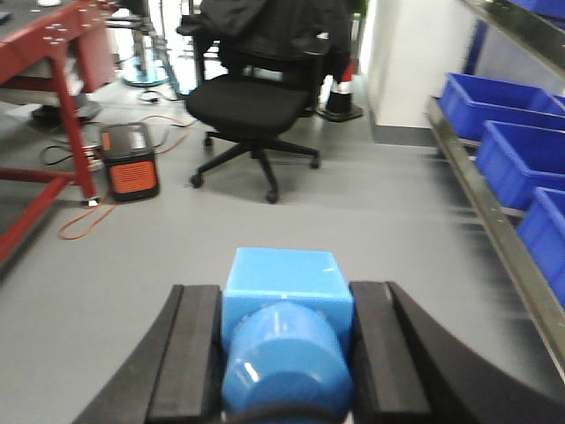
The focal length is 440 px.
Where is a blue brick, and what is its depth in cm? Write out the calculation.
Location: (284, 286)
Edges: (223, 299), (352, 302)
Size in the image = sqrt((352 - 223)^2 + (302 - 299)^2) = 129 px
Real size ≈ 3.0 cm
Distance = focal length * real size / size in the image = 440 * 3.0 / 129 = 10.2 cm
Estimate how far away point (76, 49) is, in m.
1.707
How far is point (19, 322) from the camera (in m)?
1.421
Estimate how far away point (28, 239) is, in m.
1.732
